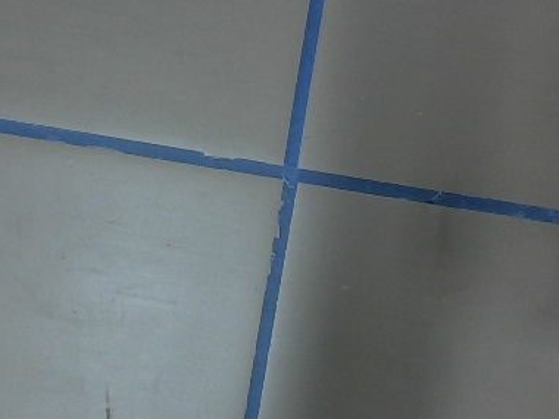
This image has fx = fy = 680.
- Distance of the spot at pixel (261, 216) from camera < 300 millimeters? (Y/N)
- N.
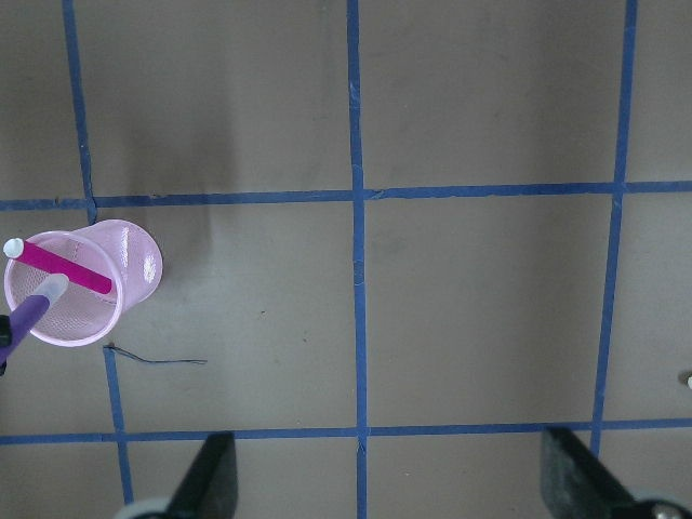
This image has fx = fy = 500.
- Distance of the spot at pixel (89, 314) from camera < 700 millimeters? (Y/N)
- Y.
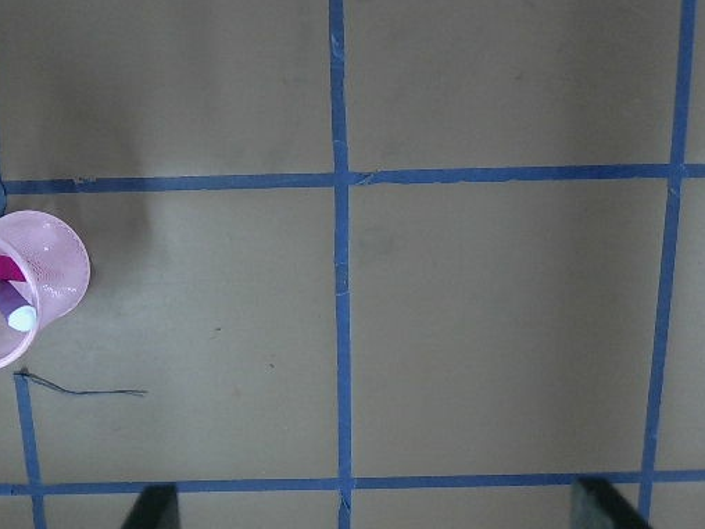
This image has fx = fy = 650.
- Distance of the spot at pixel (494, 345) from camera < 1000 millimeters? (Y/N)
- Y.
